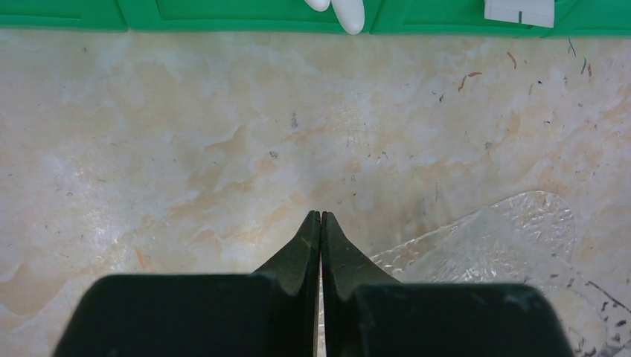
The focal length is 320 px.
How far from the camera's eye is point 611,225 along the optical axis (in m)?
0.31

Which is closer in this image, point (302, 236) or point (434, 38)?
point (302, 236)

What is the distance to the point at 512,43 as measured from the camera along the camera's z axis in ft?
0.77

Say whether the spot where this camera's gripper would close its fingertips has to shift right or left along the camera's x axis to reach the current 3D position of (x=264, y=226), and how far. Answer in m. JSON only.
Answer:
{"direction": "left", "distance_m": 0.038}

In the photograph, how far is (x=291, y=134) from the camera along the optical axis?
0.682ft

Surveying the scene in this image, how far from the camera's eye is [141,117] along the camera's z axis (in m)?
0.18

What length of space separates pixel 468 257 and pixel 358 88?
0.17 meters

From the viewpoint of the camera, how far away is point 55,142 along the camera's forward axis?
17.5cm

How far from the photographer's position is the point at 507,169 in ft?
0.85

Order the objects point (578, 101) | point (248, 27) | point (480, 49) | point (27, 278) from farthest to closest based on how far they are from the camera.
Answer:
point (578, 101) → point (480, 49) → point (27, 278) → point (248, 27)

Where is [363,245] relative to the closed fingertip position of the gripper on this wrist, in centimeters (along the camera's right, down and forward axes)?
(3.2, 3.0, 9.0)

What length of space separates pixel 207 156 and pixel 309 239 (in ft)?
0.39

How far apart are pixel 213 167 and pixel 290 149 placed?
4.9cm

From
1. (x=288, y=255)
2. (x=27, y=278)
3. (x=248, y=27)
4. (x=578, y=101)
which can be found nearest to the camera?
(x=288, y=255)

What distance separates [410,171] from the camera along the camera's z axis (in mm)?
236

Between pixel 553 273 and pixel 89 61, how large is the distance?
39.7cm

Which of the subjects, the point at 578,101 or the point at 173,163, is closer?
the point at 173,163

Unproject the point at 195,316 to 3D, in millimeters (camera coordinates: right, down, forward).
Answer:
(-12, 14, 31)

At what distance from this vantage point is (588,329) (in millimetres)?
333

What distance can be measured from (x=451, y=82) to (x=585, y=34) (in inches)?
3.52

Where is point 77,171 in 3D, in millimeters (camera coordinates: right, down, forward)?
(-138, -4, 181)

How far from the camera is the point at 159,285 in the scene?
33 millimetres

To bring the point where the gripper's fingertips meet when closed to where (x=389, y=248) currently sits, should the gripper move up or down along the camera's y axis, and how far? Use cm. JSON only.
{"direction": "down", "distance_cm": 3.4}

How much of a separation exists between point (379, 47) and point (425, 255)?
160 millimetres

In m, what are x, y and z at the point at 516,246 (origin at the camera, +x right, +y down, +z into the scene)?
(0.171, 0.059, 0.278)

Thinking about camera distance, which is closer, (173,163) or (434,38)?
(173,163)

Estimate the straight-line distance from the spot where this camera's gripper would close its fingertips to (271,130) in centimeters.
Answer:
8.0
